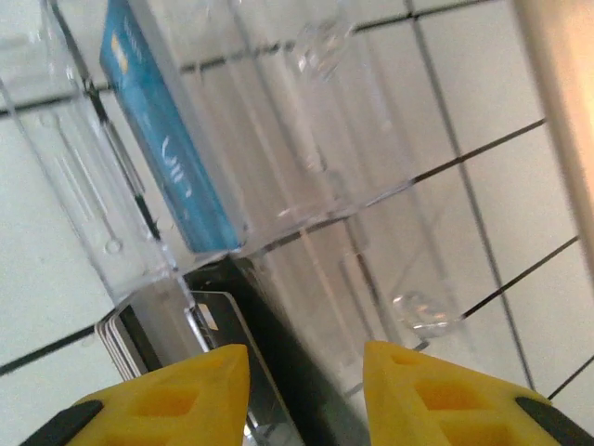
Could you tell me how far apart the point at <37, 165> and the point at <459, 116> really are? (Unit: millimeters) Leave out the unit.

249

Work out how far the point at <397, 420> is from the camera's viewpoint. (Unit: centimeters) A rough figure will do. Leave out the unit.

6

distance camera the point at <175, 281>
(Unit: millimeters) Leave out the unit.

177

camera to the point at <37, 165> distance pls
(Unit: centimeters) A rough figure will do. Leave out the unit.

16

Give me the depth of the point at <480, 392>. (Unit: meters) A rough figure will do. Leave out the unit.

0.06

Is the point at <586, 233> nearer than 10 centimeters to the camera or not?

nope

